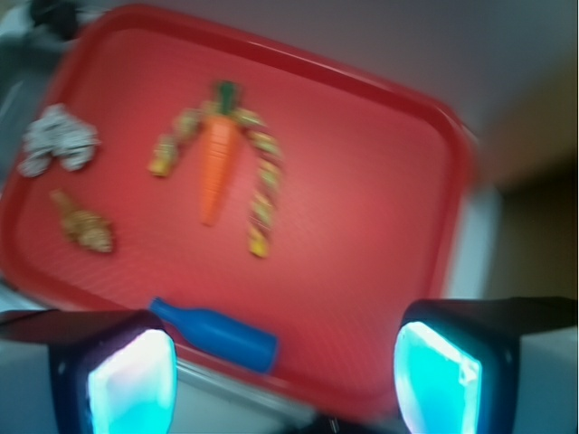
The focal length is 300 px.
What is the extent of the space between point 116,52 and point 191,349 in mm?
302

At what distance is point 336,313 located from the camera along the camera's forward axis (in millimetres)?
261

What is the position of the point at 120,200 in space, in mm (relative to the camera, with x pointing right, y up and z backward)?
(-143, 20, -271)

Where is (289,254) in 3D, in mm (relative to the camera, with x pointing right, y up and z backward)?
(12, -30, -268)

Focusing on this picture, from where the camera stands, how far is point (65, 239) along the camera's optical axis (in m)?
0.265

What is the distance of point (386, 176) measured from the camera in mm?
282

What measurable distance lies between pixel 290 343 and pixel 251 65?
0.267m

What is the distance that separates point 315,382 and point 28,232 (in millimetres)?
297

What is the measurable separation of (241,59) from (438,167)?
0.734ft

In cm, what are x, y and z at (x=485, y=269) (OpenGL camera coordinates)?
(20.2, -4.7, -27.5)

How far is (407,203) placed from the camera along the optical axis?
0.915ft

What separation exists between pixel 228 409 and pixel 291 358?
71 mm

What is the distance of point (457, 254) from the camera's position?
0.275 meters

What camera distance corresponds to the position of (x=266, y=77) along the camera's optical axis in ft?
0.963

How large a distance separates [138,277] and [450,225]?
0.286 meters

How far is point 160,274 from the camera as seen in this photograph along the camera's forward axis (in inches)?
10.31

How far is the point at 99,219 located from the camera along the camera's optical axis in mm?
250

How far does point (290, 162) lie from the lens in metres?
0.281
